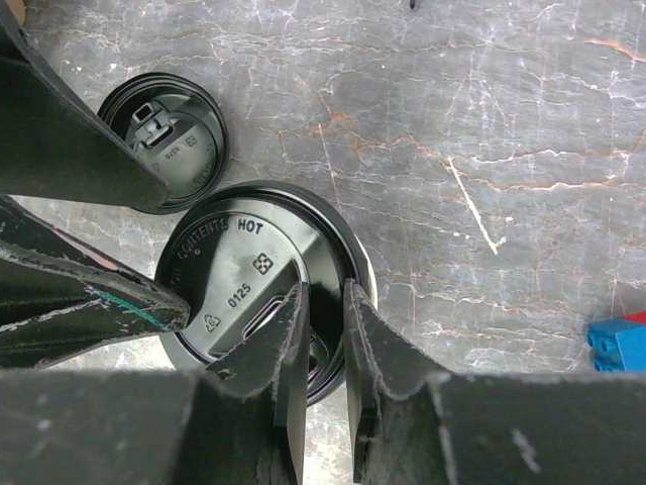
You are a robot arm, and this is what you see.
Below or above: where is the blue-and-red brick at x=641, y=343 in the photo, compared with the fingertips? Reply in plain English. In the photo, the blue-and-red brick at x=641, y=343 is below the fingertips.
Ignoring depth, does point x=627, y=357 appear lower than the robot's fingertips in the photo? Yes.
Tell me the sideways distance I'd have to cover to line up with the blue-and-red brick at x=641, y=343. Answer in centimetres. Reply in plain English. For the blue-and-red brick at x=641, y=343: 17 centimetres right.
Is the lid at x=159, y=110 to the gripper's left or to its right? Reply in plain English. Hmm, left.
